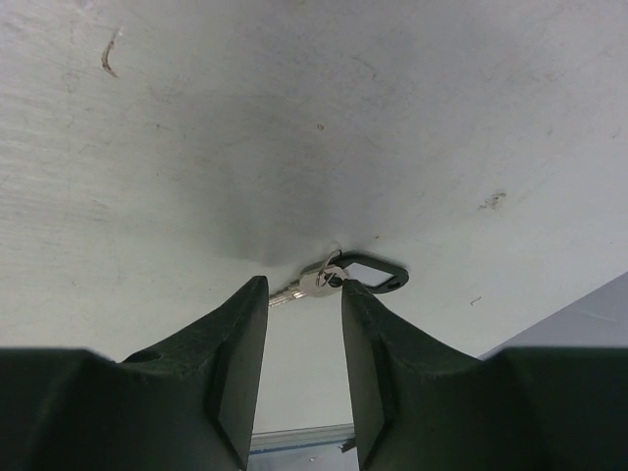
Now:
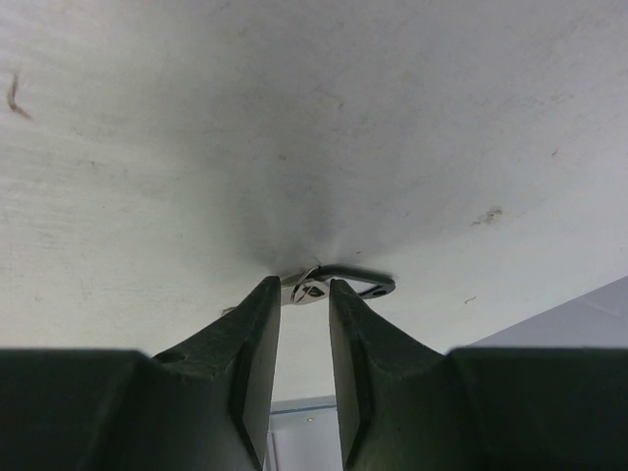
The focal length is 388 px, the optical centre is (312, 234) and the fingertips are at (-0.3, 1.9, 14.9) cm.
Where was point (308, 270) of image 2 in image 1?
[330, 256]
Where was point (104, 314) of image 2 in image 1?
[133, 304]
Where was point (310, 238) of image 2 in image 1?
[336, 219]
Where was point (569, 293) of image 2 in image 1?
[571, 295]
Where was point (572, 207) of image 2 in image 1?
[568, 193]
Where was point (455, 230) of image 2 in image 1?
[464, 214]
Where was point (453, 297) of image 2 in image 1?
[461, 296]
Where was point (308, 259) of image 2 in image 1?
[331, 244]
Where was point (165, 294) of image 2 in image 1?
[193, 282]
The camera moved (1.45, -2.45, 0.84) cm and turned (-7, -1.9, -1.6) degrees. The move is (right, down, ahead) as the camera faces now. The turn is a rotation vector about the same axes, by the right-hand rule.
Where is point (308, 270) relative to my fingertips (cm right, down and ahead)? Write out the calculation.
Same point in image 1: (330, 256)
Lens distortion: small
Without the rotation = (330, 256) rotated by (7, 1.9, 1.6) degrees = (343, 209)
Parallax in y = 209 - 270 = -61 px
Pixels from centre = 209 - 234 = -25 px
Depth = (focal length * move down - pixels from centre * move ahead) / parallax = (388 * (-2.45) - (-25) * 0.84) / (-61) = (-950.6 - (-21)) / (-61) = -929.6 / (-61) = 15.2 cm
Right of the camera = (x - centre x) * depth / focal length = (308 - 312) * 15.2 / 388 = -0.2 cm
Down from the camera = (y - centre y) * depth / focal length = (270 - 234) * 15.2 / 388 = 1.4 cm
Offset = (right, down, depth) - fingertips = (-0.2, 1.4, 15.2) - (-0.3, 1.9, 14.9) = (0.1, -0.5, 0.3) cm
Would closing now pinch that exact spot? maybe
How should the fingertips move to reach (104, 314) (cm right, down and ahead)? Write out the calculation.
Same point in image 1: (133, 304)
Lens distortion: small
Without the rotation = (133, 304) rotated by (7, 1.9, 1.6) degrees = (149, 251)
Parallax in y = 251 - 314 = -63 px
Pixels from centre = 251 - 234 = 17 px
Depth = (focal length * move down - pixels from centre * move ahead) / parallax = (388 * (-2.45) - 17 * 0.84) / (-63) = (-950.6 - 14.28) / (-63) = -964.88 / (-63) = 15.3 cm
Right of the camera = (x - centre x) * depth / focal length = (104 - 312) * 15.3 / 388 = -8.2 cm
Down from the camera = (y - centre y) * depth / focal length = (314 - 234) * 15.3 / 388 = 3.2 cm
Offset = (right, down, depth) - fingertips = (-8.2, 3.2, 15.3) - (-0.3, 1.9, 14.9) = (-7.9, 1.3, 0.4) cm
Would closing now pinch that exact spot? no
